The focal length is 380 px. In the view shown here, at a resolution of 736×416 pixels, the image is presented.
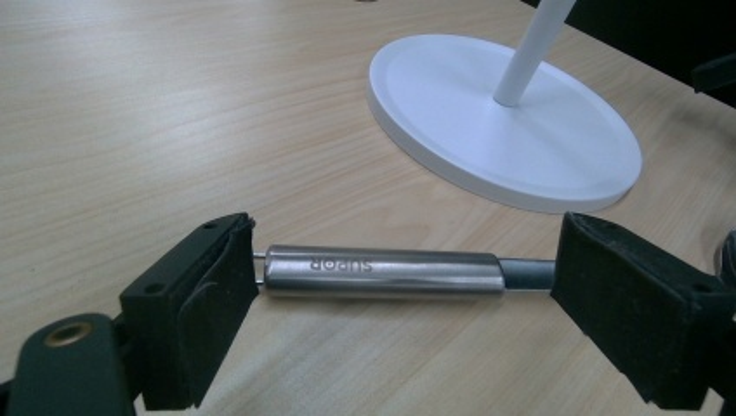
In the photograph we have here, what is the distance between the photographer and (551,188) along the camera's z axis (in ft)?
0.73

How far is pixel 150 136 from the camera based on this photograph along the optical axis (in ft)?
0.66

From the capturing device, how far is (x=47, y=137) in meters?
0.19

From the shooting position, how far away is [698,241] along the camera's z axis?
0.23 meters

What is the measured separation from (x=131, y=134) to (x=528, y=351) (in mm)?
223

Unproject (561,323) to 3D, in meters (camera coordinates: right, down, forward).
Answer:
(0.089, 0.053, 0.172)

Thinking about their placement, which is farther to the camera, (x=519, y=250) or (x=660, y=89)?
(x=660, y=89)

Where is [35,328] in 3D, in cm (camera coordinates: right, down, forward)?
(-11.5, 4.1, 12.9)

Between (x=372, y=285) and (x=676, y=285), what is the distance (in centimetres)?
10.5

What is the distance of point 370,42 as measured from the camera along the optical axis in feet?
1.10

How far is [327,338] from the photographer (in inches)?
5.76

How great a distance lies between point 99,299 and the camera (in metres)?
0.14

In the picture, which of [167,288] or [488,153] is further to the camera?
[488,153]

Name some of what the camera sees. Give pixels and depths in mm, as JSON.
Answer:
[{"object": "polished handle", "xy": [382, 269], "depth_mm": 156}]

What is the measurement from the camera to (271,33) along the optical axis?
30.9 centimetres

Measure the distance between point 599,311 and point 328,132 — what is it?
184mm

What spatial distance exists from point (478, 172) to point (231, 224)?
0.16 metres

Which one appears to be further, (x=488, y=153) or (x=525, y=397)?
(x=488, y=153)
